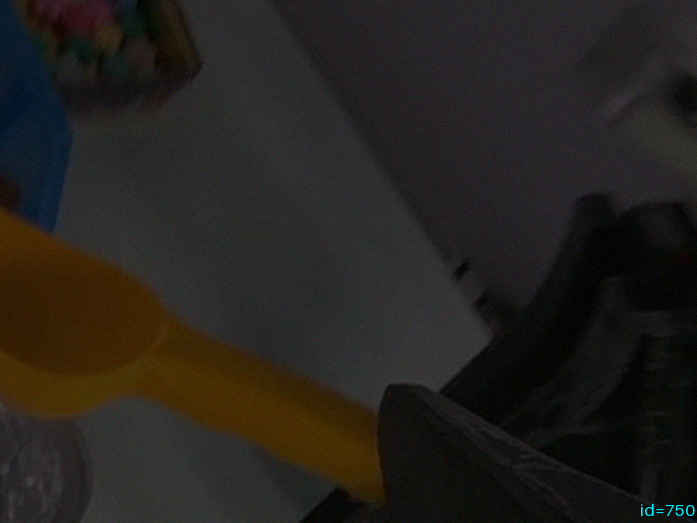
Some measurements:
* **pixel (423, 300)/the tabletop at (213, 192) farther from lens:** pixel (423, 300)
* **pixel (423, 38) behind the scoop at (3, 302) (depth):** 0.536 metres
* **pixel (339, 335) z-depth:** 0.709 metres
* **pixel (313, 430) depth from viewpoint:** 0.322 metres
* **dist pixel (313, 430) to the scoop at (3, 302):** 0.107 metres
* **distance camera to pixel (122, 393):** 0.303 metres
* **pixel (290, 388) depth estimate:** 0.326 metres
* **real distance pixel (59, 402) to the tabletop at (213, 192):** 0.395 metres
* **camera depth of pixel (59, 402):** 0.296 metres
